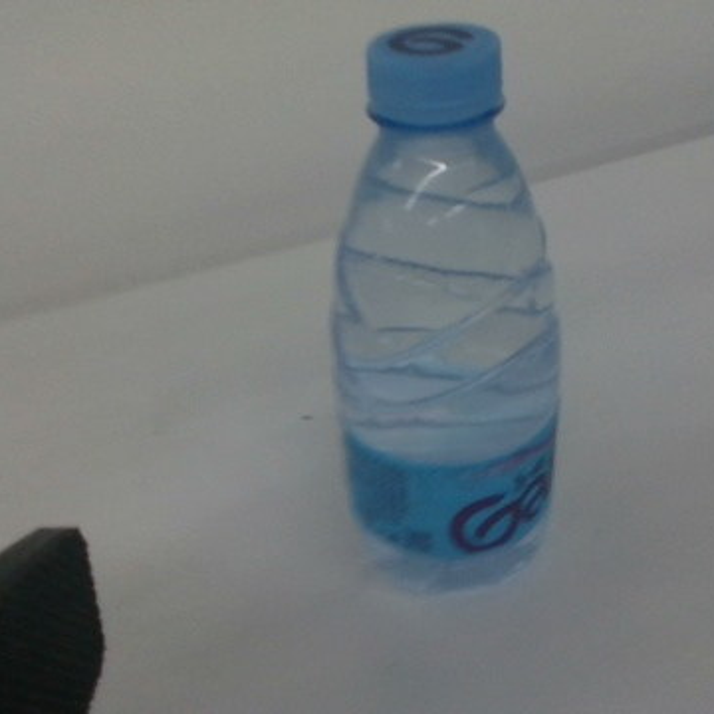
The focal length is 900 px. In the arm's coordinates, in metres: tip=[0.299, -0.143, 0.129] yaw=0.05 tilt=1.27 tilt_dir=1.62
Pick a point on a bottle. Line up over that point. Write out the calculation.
Bottle: pixel (449, 338)
Spot straight below the gripper: below the picture
Offset right in the picture ≈ 0.006 m
Offset up in the picture ≈ 0.101 m
Picture right, in the arm's axes = (cos(yaw), sin(yaw)) = (cos(0.05), sin(0.05)) = (0.999, 0.050)
Picture up, in the arm's axes = (-sin(yaw), cos(yaw)) = (-0.050, 0.999)
Move = offset right * picture right + offset up * picture up = 0.006 * (0.999, 0.050) + 0.101 * (-0.050, 0.999) = (0.001, 0.101) m
Target = tip + move = (0.299, -0.143) + (0.001, 0.101) = (0.300, -0.042) m
Distance to move = sqrt(0.001^2 + 0.101^2) = 0.101 m
Lined up already (within 0.02 m)? 0.101 >= 0.02, so no
